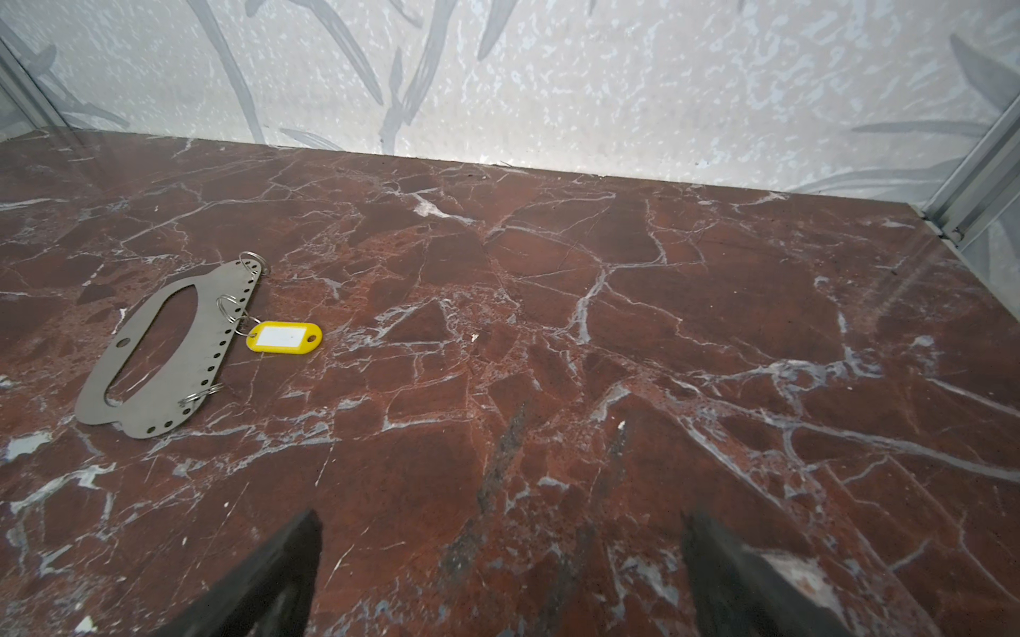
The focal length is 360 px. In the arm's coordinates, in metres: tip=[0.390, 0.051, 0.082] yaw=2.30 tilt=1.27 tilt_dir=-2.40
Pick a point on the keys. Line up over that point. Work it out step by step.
Keys: at (166, 354)
Where the gripper would land: (499, 594)
Error right in the image: about -0.220 m
Error up in the image: about 0.126 m
Image right, in the arm's axes = (cos(yaw), sin(yaw)) = (cos(2.30), sin(2.30)) = (-0.666, 0.746)
Image up, in the arm's axes = (-sin(yaw), cos(yaw)) = (-0.746, -0.666)
Move = error right * image right + error up * image up = -0.220 * (-0.666, 0.746) + 0.126 * (-0.746, -0.666) = (0.053, -0.248) m
New position = tip + move = (0.390, 0.051) + (0.053, -0.248) = (0.443, -0.197) m
Length of the move = sqrt(0.053^2 + (-0.248)^2) = 0.254 m
Already lined up (within 0.02 m)? 0.254 >= 0.02, so no
